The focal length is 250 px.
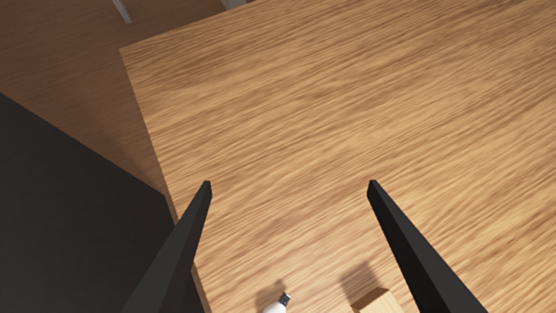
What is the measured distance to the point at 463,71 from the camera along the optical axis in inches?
23.06

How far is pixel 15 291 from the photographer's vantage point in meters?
0.42

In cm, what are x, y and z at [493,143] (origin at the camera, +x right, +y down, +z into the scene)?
(43.8, -2.7, 51.0)

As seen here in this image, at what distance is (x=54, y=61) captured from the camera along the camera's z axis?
1.85m

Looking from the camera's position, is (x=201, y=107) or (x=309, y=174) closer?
(x=309, y=174)

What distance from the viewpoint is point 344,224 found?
1.471 ft

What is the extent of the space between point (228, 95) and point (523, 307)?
644 mm

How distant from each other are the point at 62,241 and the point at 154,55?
1.574ft

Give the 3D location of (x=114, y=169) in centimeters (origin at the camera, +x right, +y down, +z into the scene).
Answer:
(-63.5, 5.2, 97.4)

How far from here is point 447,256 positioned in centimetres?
42.5

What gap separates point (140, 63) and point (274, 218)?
494 millimetres

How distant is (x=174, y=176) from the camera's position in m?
0.49

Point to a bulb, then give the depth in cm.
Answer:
[278,305], 37.4 cm

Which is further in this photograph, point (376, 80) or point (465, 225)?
point (376, 80)

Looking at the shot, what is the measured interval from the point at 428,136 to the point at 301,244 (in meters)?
0.34

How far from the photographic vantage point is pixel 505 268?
41.6 cm

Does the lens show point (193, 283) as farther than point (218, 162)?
Yes

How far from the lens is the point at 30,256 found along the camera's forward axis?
18.79 inches
